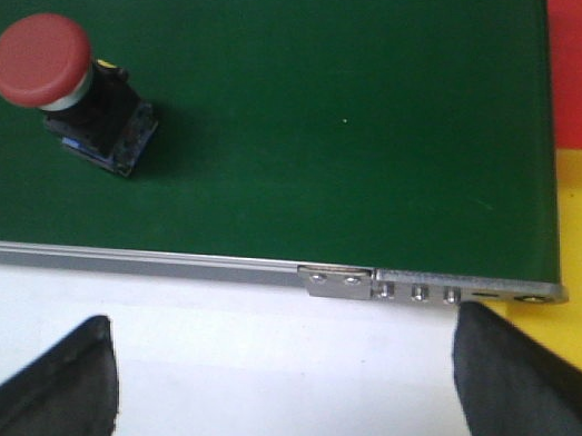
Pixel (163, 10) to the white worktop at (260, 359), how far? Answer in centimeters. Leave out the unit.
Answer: 19.6
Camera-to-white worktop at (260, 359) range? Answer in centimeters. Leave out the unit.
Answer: 30.4
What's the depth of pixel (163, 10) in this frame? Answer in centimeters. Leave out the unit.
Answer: 28.8
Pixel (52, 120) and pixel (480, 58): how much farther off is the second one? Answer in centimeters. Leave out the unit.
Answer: 4.2
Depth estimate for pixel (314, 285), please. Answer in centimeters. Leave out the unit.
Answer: 26.9
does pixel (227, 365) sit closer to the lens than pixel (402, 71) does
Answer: no
